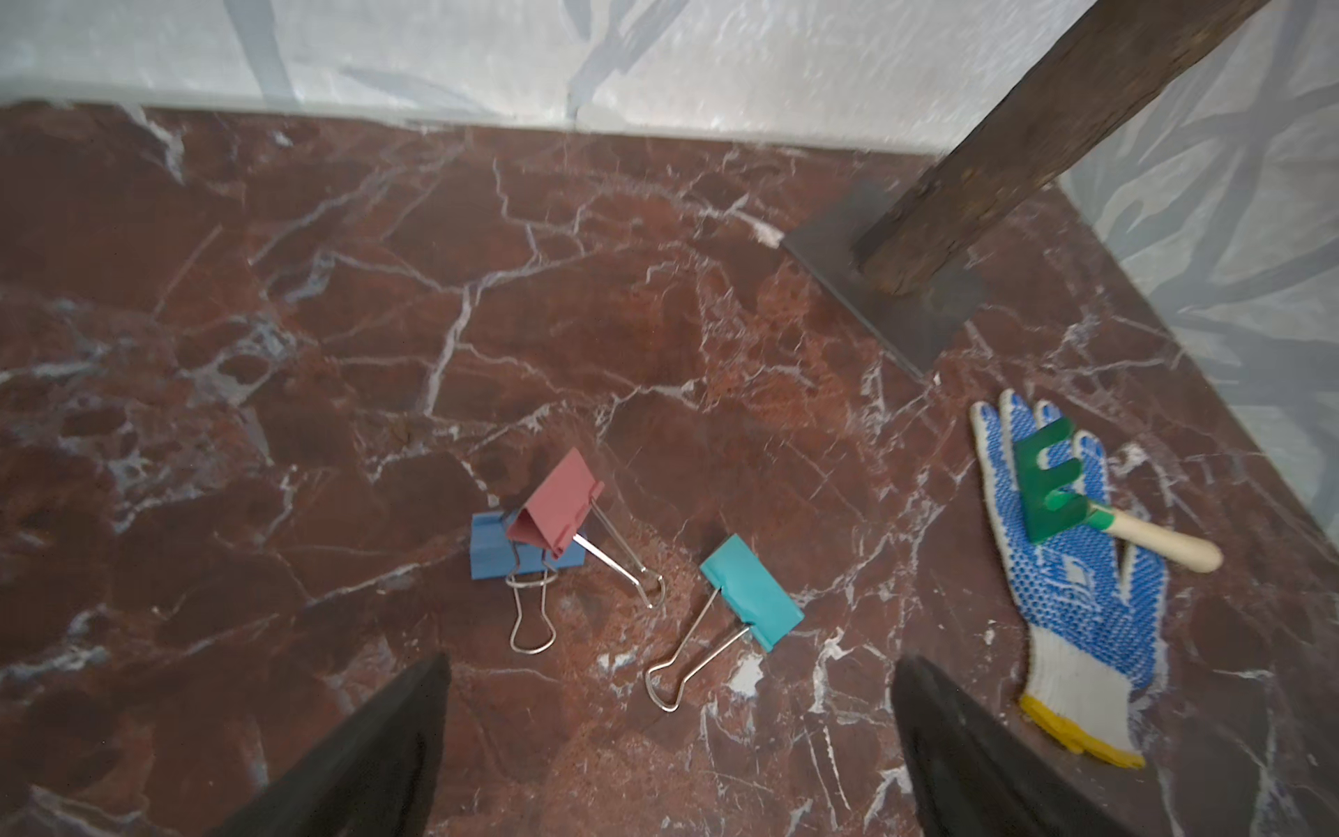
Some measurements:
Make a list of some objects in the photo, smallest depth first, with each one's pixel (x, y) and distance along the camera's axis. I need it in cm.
- red binder clip: [551, 519], 20.4 cm
- blue binder clip: [492, 555], 21.0 cm
- brown wooden post: [1120, 54], 22.7 cm
- teal binder clip: [764, 609], 23.3 cm
- blue white glove: [1093, 621], 29.2 cm
- green hand rake: [1050, 508], 30.2 cm

